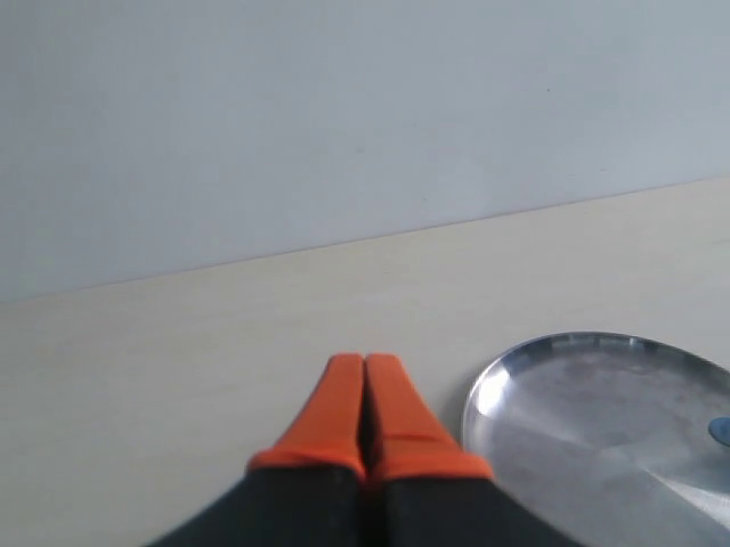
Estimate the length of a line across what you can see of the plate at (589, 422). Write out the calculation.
Real span ≈ 20.0 cm
Edge pixels: (462, 439), (721, 439)
Span in pixels = 721 - 462 = 259 px
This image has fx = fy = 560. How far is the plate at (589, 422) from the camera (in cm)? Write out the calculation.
Depth = focal length · real span / span in pixels = 560 · 20.0 / 259 = 43.2 cm
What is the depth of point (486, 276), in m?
0.642
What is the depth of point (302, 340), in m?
0.573
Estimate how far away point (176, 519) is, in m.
0.419
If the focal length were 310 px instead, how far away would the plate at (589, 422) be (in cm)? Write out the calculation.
Depth = focal length · real span / span in pixels = 310 · 20.0 / 259 = 23.9 cm
